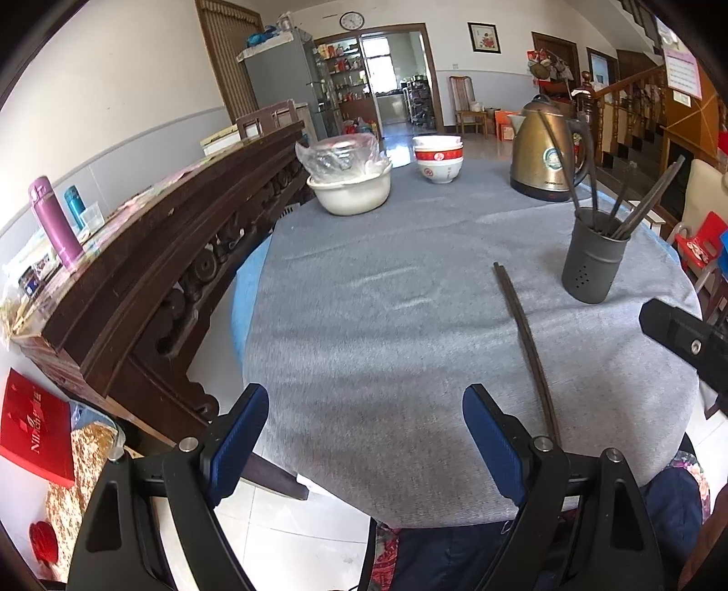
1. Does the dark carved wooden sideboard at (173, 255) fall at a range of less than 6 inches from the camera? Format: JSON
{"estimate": false}
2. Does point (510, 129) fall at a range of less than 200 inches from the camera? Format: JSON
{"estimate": true}
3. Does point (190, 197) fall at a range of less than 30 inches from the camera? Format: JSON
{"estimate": true}
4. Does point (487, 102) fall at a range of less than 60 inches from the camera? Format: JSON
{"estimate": false}
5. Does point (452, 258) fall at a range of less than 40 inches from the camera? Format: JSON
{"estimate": true}
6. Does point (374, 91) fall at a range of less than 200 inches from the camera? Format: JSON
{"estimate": true}
